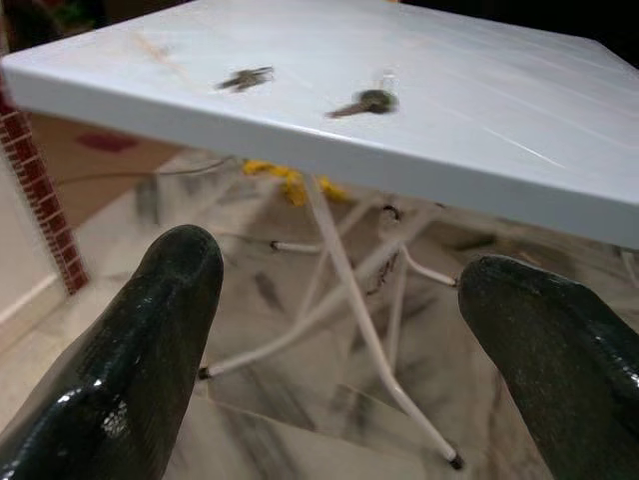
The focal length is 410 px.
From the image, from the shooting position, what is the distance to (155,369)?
2.47 inches

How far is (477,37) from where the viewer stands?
76.8 centimetres

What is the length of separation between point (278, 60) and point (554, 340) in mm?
477

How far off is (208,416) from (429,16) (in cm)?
96.4

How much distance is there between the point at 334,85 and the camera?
0.433 m

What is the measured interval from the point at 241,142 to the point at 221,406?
2.268 ft

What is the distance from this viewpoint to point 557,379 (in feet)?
0.229

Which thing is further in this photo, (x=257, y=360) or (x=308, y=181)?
(x=257, y=360)

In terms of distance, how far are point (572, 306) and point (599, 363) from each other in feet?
0.039

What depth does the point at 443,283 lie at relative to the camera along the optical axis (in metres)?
1.199

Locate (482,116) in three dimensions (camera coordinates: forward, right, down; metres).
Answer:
(0.414, 0.168, -0.127)

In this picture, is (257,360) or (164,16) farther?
(257,360)

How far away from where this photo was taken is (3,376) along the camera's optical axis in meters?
0.861

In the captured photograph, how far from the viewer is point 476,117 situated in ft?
1.345

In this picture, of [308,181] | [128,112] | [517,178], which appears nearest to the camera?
[517,178]

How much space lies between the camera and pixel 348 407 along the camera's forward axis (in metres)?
0.892

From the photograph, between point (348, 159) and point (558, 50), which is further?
point (558, 50)

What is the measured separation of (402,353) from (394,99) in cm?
73.1

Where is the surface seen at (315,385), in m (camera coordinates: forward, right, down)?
(0.918, -0.013, 0.334)

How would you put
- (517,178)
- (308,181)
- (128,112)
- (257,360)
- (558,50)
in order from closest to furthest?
1. (517,178)
2. (128,112)
3. (308,181)
4. (558,50)
5. (257,360)

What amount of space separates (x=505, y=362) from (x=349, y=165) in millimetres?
277

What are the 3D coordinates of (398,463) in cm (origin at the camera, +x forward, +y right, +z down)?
(82.4, 16.1, 46.3)

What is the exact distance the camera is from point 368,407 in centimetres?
89.6
